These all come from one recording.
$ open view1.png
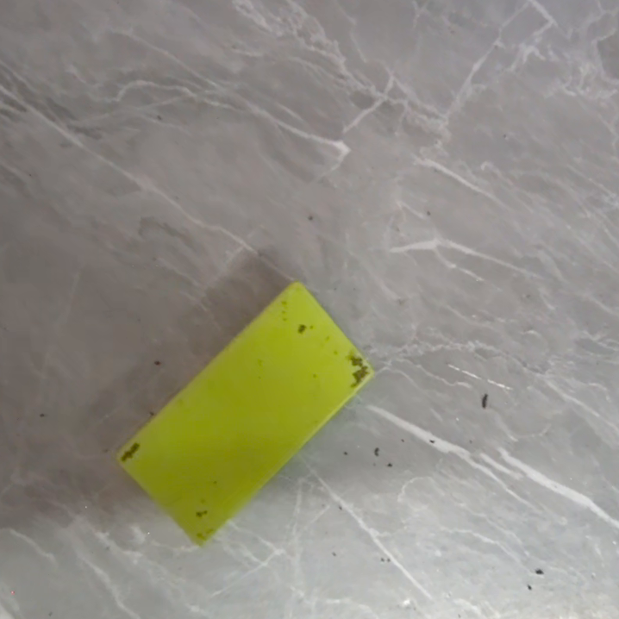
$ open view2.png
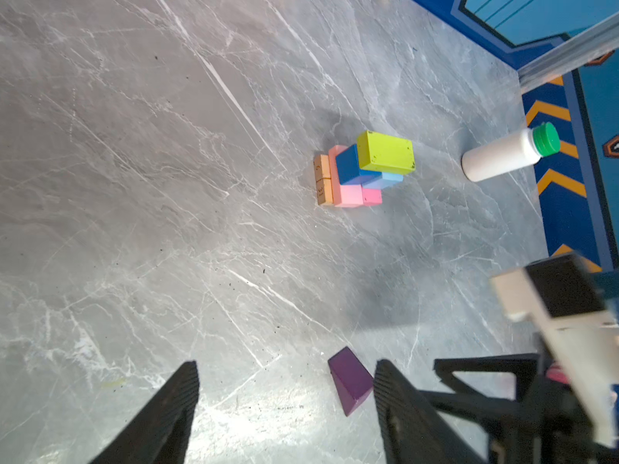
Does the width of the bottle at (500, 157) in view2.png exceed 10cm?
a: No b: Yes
a
